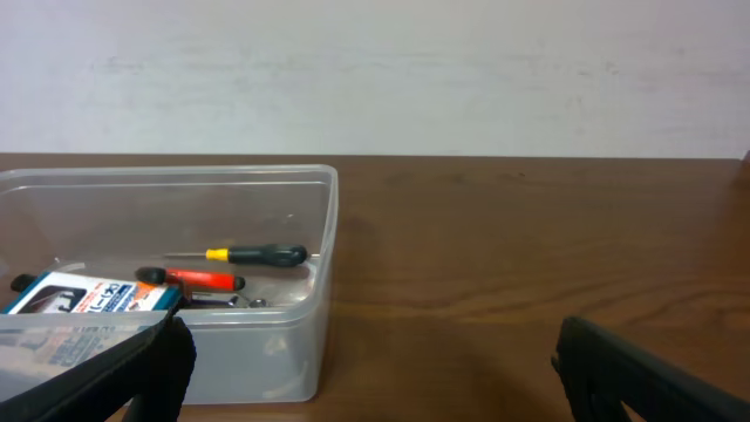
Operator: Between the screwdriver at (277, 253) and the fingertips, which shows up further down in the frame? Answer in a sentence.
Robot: In the frame, the fingertips appear further down.
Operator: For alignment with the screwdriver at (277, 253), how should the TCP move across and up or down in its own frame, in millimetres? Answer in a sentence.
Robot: It's 94 millimetres left and 122 millimetres down in the gripper's frame.
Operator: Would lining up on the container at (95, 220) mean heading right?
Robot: nope
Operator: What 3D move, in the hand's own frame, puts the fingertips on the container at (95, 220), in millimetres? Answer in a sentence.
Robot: In the end effector's own frame, reaching the container at (95, 220) takes a move of 267 millimetres left, 89 millimetres down and 251 millimetres forward.
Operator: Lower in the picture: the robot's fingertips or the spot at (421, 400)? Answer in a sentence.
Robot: In the picture, the spot at (421, 400) appears lower than the robot's fingertips.
